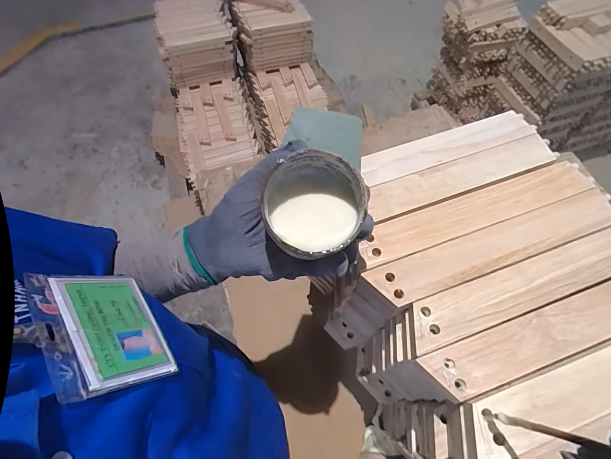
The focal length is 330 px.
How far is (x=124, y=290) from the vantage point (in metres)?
0.285

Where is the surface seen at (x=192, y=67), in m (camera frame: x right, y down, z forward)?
(-0.540, -0.774, 1.584)

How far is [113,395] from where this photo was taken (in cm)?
22.1

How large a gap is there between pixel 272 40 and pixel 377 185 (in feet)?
4.867

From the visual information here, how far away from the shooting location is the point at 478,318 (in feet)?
1.024

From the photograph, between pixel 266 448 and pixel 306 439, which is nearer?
pixel 266 448

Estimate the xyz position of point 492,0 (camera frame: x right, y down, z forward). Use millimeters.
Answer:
(901, -1102, 1594)

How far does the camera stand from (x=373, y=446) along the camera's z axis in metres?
0.546

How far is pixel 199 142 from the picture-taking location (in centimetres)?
147.6

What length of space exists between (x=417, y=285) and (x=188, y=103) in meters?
1.592

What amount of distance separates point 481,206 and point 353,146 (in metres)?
0.167

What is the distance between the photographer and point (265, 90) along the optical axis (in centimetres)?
162.3

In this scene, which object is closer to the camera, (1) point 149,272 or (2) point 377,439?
(1) point 149,272

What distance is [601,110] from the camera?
1.420 meters

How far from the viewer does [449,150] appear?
41.0 cm

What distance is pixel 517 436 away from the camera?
0.880 ft

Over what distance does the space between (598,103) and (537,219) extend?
1.469m

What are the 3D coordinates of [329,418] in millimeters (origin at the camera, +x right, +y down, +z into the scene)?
(41, 323, 567)

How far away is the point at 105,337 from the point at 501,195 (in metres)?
0.408

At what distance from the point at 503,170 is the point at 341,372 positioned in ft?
1.387

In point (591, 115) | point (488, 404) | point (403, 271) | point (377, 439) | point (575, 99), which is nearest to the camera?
point (488, 404)

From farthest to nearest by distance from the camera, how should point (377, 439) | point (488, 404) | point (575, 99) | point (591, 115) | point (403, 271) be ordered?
1. point (591, 115)
2. point (575, 99)
3. point (377, 439)
4. point (403, 271)
5. point (488, 404)

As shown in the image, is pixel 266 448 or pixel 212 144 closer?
pixel 266 448
